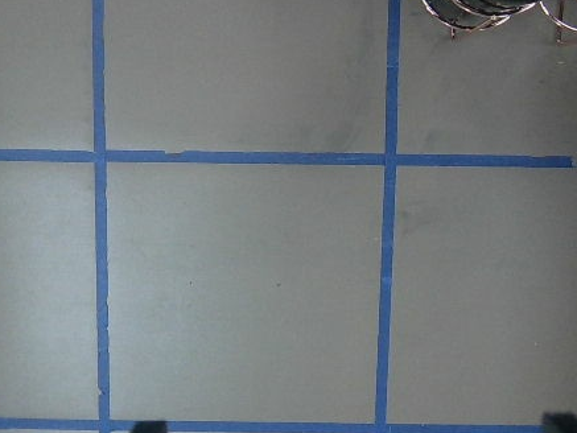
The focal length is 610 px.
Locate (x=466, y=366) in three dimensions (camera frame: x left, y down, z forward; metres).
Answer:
(-0.157, 0.132, 0.536)

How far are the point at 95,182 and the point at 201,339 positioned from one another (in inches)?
6.42

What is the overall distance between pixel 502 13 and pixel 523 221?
202mm

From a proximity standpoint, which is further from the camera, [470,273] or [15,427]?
[15,427]

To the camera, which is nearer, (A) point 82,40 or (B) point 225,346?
(A) point 82,40

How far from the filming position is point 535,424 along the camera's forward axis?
54.2cm

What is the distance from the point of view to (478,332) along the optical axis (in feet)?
1.743

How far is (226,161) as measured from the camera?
517mm

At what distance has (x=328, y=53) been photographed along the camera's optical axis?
50.1 centimetres

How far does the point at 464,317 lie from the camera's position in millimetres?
530

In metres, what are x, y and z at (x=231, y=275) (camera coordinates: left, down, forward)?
(0.049, 0.051, 0.531)

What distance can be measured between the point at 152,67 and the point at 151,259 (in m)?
0.162

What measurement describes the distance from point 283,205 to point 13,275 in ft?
0.791

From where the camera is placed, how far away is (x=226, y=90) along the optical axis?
20.01 inches

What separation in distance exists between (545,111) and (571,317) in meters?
0.181

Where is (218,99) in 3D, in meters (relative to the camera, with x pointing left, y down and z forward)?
(0.058, -0.098, 0.509)

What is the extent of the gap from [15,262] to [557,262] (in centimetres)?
46.8

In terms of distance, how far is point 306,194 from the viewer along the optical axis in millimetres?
519

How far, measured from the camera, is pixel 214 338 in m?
0.540

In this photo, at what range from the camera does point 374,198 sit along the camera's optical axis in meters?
0.517
